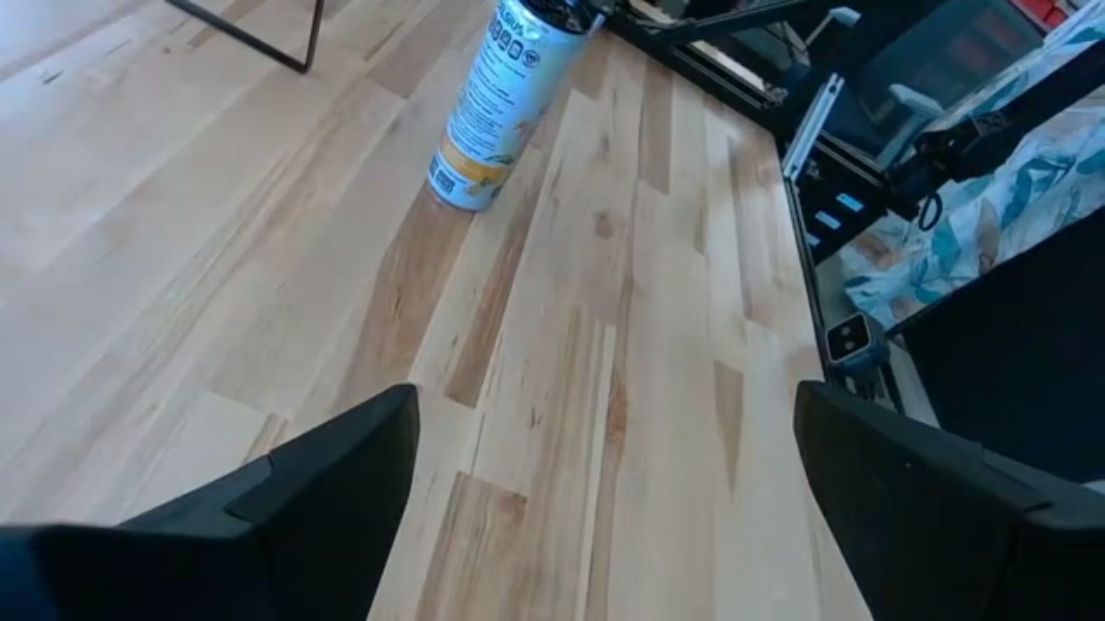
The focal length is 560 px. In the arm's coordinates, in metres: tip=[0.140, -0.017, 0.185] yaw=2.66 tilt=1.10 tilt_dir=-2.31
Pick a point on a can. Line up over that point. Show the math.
Can: at (536, 40)
Where the gripper would land: (372, 617)
Error right in the picture ≈ 0.002 m
Error up in the picture ≈ 0.272 m
Picture right, in the arm's axes = (cos(yaw), sin(yaw)) = (cos(2.66), sin(2.66)) = (-0.886, 0.463)
Picture up, in the arm's axes = (-sin(yaw), cos(yaw)) = (-0.463, -0.886)
Move = error right * picture right + error up * picture up = 0.002 * (-0.886, 0.463) + 0.272 * (-0.463, -0.886) = (-0.128, -0.240) m
New position = tip + move = (0.140, -0.017) + (-0.128, -0.240) = (0.012, -0.257) m
Length of the move = sqrt((-0.128)^2 + (-0.240)^2) = 0.272 m
Lined up already (within 0.02 m)? 0.272 >= 0.02, so no
